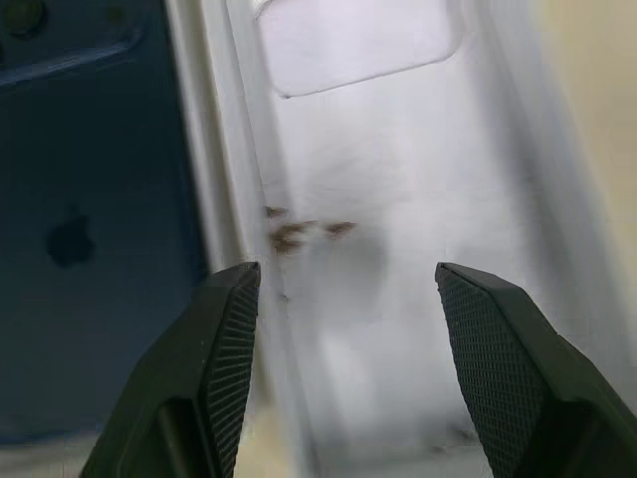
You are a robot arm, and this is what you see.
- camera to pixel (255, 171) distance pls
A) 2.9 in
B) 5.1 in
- B) 5.1 in
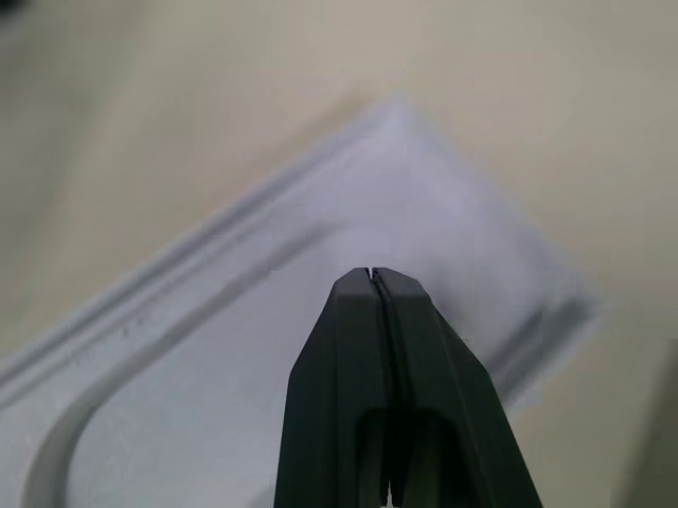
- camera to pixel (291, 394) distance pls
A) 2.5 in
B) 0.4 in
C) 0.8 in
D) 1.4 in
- A) 2.5 in
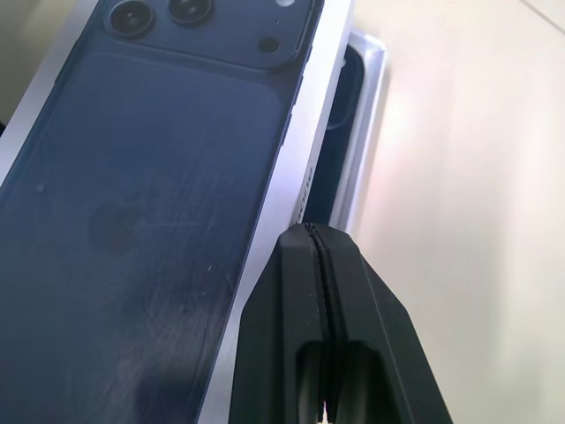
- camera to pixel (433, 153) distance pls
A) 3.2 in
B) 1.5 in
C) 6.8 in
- C) 6.8 in
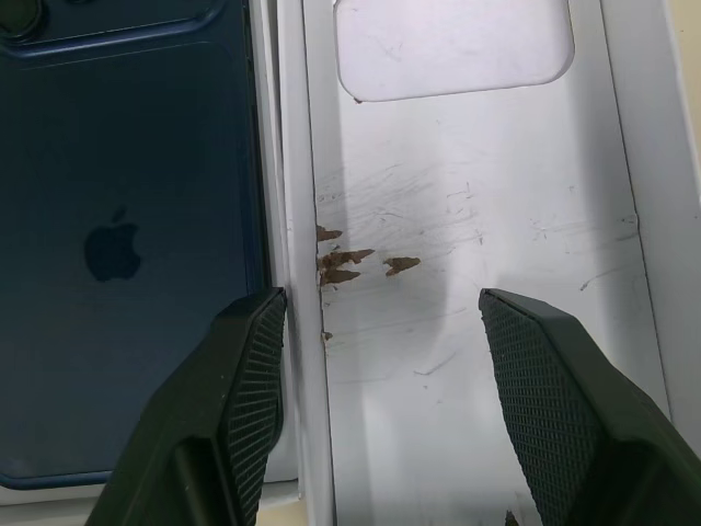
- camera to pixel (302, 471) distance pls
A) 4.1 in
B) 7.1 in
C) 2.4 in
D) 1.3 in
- A) 4.1 in
